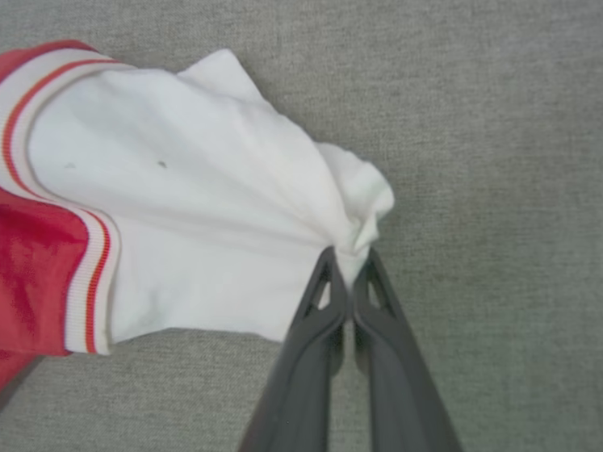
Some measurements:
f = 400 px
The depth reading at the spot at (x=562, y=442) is 12.4 centimeters.
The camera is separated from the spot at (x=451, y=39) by 14.5 centimeters.
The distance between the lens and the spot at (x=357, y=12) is 15.5 centimeters.
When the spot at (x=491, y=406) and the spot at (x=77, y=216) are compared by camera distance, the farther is the spot at (x=77, y=216).
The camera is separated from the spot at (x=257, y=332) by 14.8 centimeters.
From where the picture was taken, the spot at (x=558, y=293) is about 12.7 centimeters away.
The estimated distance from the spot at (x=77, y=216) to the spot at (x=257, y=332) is 8.0 centimeters.
